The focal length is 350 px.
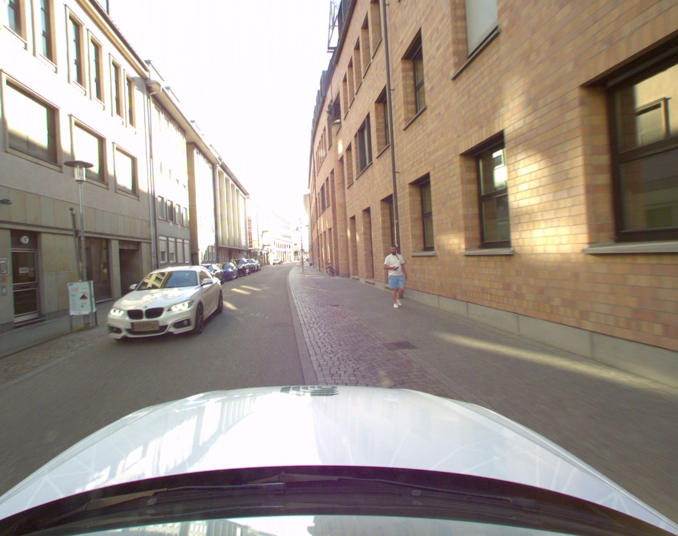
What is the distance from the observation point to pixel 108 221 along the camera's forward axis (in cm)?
1398

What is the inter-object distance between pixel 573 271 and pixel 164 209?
69.8 feet

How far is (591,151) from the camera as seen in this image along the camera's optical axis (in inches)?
190

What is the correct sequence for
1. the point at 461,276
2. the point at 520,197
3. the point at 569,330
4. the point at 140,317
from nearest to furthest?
the point at 569,330, the point at 520,197, the point at 140,317, the point at 461,276

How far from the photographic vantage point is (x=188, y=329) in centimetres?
689

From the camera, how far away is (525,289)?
604cm

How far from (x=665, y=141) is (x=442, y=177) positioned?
455cm

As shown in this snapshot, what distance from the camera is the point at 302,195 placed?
69.3 meters

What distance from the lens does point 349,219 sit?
19.5 metres

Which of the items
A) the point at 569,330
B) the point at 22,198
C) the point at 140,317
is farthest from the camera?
the point at 22,198

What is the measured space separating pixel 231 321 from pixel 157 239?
1380 centimetres

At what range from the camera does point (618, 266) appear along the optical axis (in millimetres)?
4469

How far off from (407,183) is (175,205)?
17932 mm

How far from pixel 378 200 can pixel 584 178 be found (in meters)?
9.22

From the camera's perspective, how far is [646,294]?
4172 millimetres

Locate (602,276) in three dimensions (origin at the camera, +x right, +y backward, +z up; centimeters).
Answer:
(322, -466, -9)

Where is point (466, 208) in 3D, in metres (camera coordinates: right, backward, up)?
(2.70, -7.81, 1.28)

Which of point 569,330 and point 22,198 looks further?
point 22,198

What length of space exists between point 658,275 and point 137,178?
1956 cm

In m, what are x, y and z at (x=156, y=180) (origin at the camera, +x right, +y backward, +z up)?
(-10.83, -19.43, 5.08)

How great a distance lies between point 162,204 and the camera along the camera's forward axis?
20.6 meters

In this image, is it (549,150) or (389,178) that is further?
(389,178)

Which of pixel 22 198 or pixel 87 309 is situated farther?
pixel 22 198
